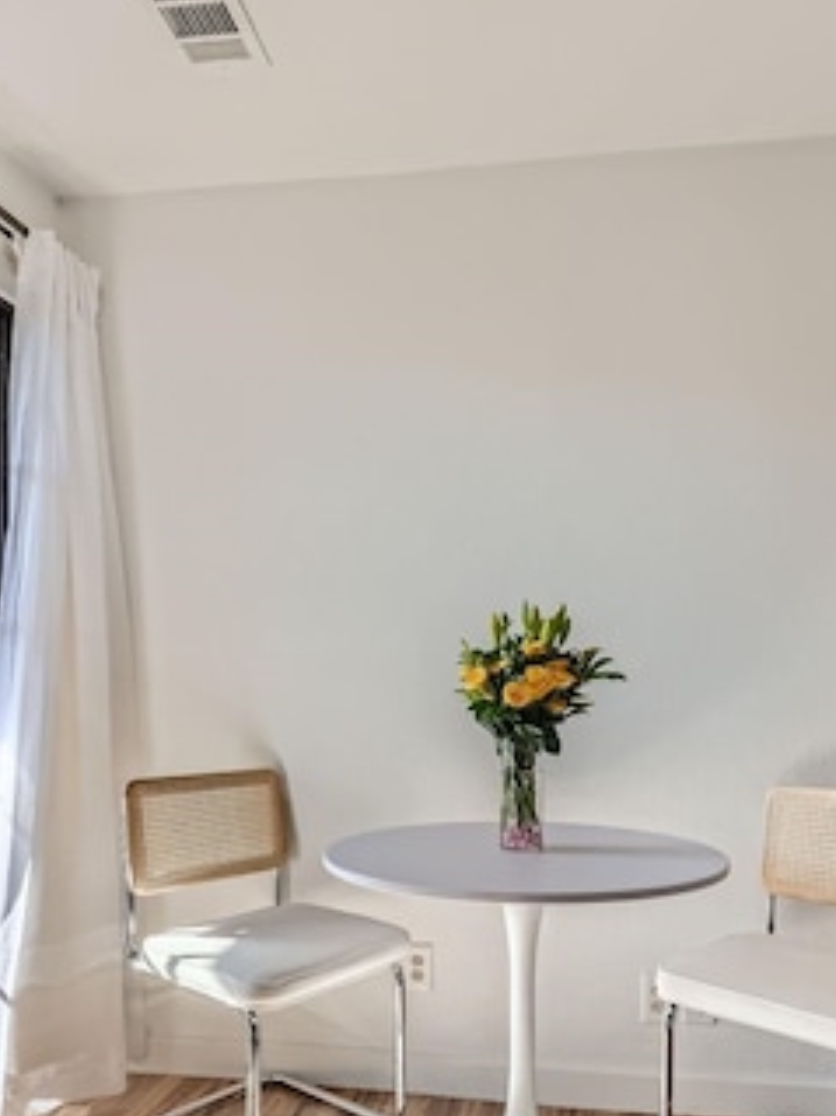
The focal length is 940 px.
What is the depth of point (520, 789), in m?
2.006
